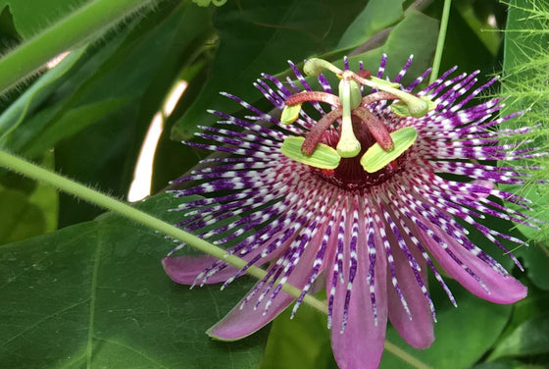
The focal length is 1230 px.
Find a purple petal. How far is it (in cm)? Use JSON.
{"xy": [258, 315], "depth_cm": 22.4}
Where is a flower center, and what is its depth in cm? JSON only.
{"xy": [353, 130], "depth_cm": 23.3}
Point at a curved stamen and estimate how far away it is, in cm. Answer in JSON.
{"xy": [320, 131], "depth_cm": 22.6}
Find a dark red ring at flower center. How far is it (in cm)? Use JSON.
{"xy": [353, 165], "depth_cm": 23.4}
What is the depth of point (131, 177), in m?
0.306
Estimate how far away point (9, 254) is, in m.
0.246
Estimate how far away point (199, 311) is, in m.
0.231
